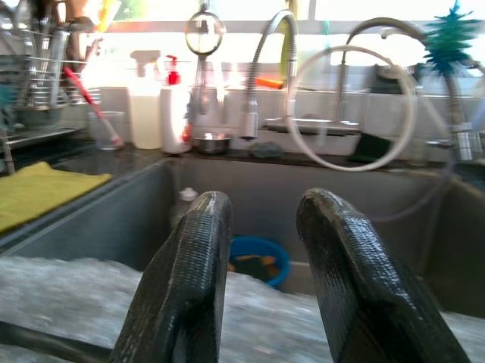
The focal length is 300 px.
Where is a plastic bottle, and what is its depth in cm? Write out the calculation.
Pixel: (187, 196)
Opposite edges: (170, 220), (192, 188)
Apparent size = sqrt((192 - 170)^2 + (220 - 188)^2) = 39 px
True size: about 7.8 cm
Distance = focal length * true size / apparent size = 300 * 7.8 / 39 = 60.0 cm
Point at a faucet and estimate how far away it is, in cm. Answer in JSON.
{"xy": [250, 124], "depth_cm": 42.2}
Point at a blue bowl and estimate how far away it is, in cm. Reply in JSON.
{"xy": [245, 245], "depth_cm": 64.9}
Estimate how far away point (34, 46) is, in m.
0.516
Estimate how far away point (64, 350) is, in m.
0.148
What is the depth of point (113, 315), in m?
0.171
